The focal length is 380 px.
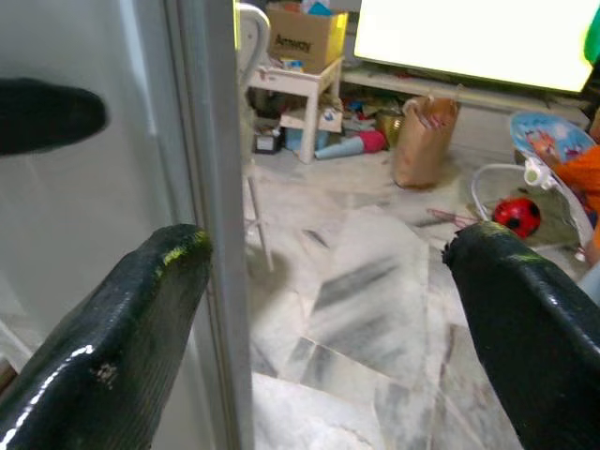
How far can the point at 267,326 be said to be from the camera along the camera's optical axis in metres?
1.00

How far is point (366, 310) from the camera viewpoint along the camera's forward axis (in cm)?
105.8

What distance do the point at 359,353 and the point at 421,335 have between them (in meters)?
0.18

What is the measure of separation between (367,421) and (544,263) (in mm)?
869

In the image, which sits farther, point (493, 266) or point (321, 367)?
point (321, 367)

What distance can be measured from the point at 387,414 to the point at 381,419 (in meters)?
0.02

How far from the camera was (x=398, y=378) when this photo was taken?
90.6cm

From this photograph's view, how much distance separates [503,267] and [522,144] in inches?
56.39

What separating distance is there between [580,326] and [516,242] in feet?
0.09

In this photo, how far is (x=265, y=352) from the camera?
3.075 ft

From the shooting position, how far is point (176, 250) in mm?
81

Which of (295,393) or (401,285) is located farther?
(401,285)

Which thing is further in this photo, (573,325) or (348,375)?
(348,375)

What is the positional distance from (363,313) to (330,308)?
0.09 meters

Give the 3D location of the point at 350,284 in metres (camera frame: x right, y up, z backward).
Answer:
(0.151, -0.189, -1.138)

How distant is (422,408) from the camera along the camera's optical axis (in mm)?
854

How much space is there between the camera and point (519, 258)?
0.08 meters

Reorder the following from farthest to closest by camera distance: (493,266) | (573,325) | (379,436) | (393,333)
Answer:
(393,333), (379,436), (493,266), (573,325)

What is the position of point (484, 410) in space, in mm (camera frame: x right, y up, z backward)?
(418, -427, -859)

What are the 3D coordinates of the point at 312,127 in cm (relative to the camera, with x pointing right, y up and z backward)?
(5.7, 40.1, -164.5)

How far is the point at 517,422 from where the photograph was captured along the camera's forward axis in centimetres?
7.6

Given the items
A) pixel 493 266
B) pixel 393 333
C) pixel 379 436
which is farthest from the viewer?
pixel 393 333

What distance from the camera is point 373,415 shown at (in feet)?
2.74
